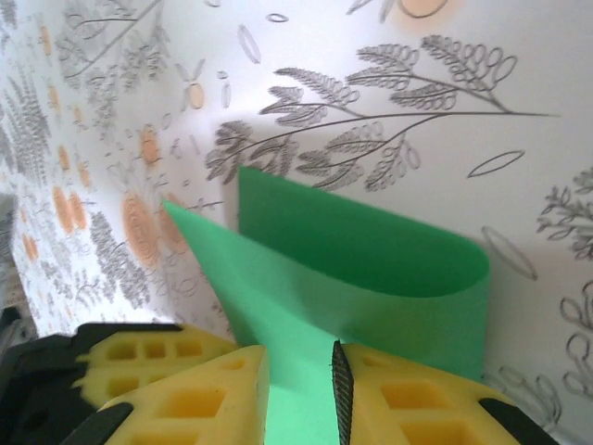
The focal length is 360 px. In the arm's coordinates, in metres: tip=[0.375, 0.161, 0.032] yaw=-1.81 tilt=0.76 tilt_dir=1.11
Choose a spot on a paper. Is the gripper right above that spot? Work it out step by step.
Paper: pixel (371, 250)
Going straight down, the gripper lands at: (343, 331)
Gap right in the image ≈ 0.005 m
Gap up in the image ≈ 0.025 m
Image right, in the arm's axes = (cos(yaw), sin(yaw)) = (cos(-1.81), sin(-1.81)) = (-0.237, -0.972)
Image up, in the arm's axes = (-sin(yaw), cos(yaw)) = (0.972, -0.237)
Move = gap right × image right + gap up × image up = 0.005 × (-0.237, -0.972) + 0.025 × (0.972, -0.237) = (0.023, -0.011) m
Target = tip + move = (0.375, 0.161) + (0.023, -0.011) = (0.398, 0.150) m
Length of the move = √(0.023² + (-0.011)²) = 0.025 m
Lined up (within 0.02 m)? 0.025 ≥ 0.02, so no
